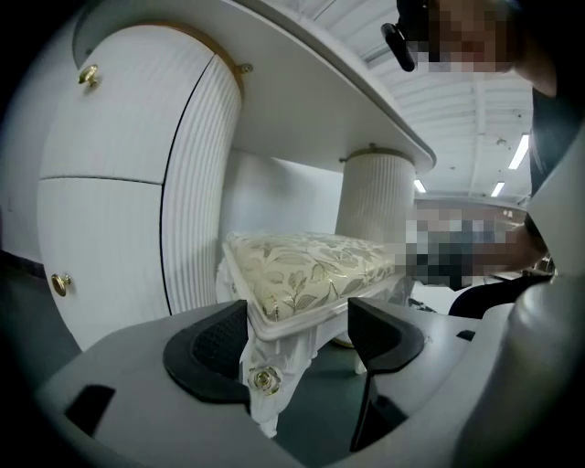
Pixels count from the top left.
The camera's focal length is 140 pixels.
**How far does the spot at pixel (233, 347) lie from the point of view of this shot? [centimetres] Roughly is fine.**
6 centimetres from the camera.

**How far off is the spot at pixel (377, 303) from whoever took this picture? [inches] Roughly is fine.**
Maybe 3 inches.

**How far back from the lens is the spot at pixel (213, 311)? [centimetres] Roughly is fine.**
Depth: 6 centimetres.

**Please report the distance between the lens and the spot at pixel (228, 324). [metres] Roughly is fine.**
The depth is 0.06 metres.

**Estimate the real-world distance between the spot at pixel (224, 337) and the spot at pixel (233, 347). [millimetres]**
Around 15 millimetres, point to point.

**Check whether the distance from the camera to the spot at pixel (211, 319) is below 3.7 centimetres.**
No.

